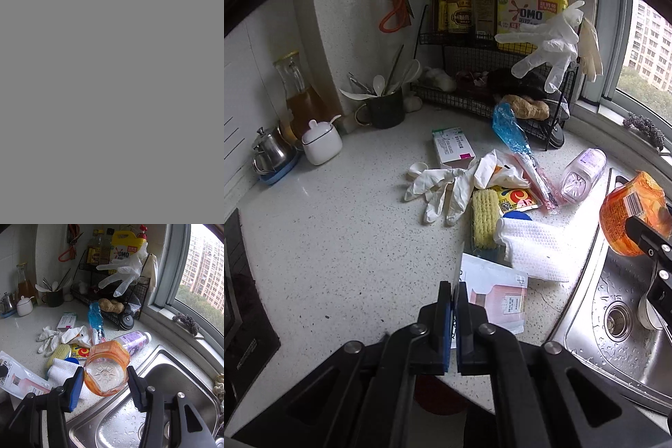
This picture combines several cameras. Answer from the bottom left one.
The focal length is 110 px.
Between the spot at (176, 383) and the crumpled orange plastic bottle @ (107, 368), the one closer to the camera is the crumpled orange plastic bottle @ (107, 368).
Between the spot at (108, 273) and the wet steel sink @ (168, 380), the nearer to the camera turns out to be the wet steel sink @ (168, 380).
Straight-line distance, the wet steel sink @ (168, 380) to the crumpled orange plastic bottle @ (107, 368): 23.5 cm.
